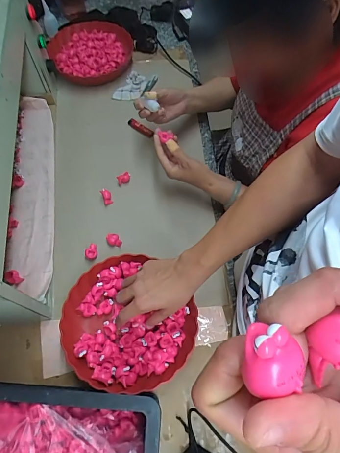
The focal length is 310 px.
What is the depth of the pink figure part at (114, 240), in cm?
67.0
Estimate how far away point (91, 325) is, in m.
0.552
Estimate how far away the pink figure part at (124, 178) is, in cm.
72.4
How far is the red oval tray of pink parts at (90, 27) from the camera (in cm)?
89.4
